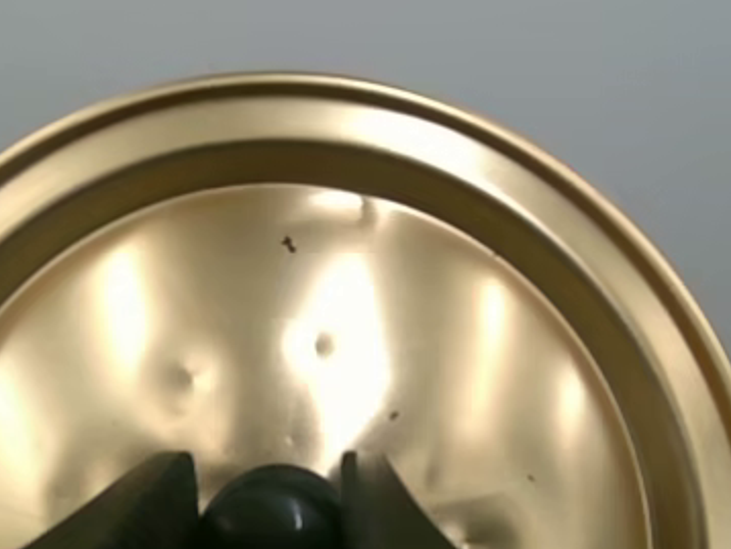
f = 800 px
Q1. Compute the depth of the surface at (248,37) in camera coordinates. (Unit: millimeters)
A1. 385

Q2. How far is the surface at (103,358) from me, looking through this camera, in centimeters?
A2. 15.1

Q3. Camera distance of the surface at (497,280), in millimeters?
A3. 155

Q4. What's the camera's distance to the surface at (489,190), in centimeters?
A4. 15.1

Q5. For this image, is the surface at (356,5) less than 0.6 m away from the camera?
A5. Yes.

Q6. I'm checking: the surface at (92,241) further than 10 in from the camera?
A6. No.

